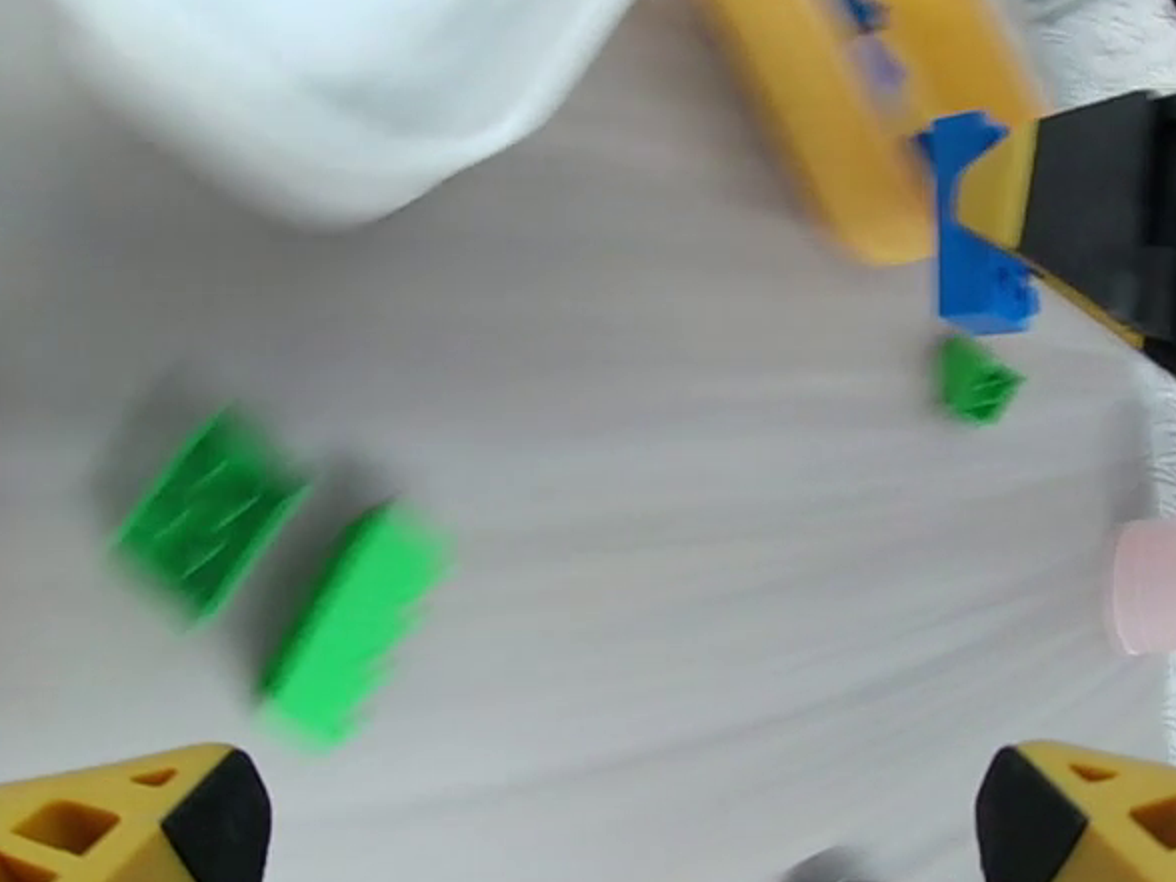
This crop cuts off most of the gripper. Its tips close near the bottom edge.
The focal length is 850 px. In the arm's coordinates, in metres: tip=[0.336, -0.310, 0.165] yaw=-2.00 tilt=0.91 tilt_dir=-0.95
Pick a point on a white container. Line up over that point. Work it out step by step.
White container: at (339, 9)
Where the gripper would land: (334, 724)
Offset right in the picture ~ -0.017 m
Offset up in the picture ~ 0.224 m
Picture right, in the arm's axes = (cos(yaw), sin(yaw)) = (cos(-2.00), sin(-2.00)) = (-0.416, -0.909)
Picture up, in the arm's axes = (-sin(yaw), cos(yaw)) = (0.909, -0.416)
Move = offset right * picture right + offset up * picture up = -0.017 * (-0.416, -0.909) + 0.224 * (0.909, -0.416) = (0.211, -0.078) m
New position = tip + move = (0.336, -0.310) + (0.211, -0.078) = (0.547, -0.388) m
Distance to move = sqrt(0.211**2 + (-0.078)**2) = 0.225 m
Lined up already (within 0.02 m)? 0.225 >= 0.02, so no
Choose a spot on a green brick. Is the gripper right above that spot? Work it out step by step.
Green brick: at (223, 499)
Where the gripper would land: (334, 724)
Offset right in the picture ~ -0.028 m
Offset up in the picture ~ 0.054 m
Picture right, in the arm's axes = (cos(yaw), sin(yaw)) = (cos(-2.00), sin(-2.00)) = (-0.416, -0.909)
Picture up, in the arm's axes = (-sin(yaw), cos(yaw)) = (0.909, -0.416)
Move = offset right * picture right + offset up * picture up = -0.028 * (-0.416, -0.909) + 0.054 * (0.909, -0.416) = (0.061, 0.003) m
New position = tip + move = (0.336, -0.310) + (0.061, 0.003) = (0.397, -0.307) m
Distance to move = sqrt(0.061**2 + 0.003**2) = 0.061 m
Lined up (within 0.02 m)? 0.061 >= 0.02, so no
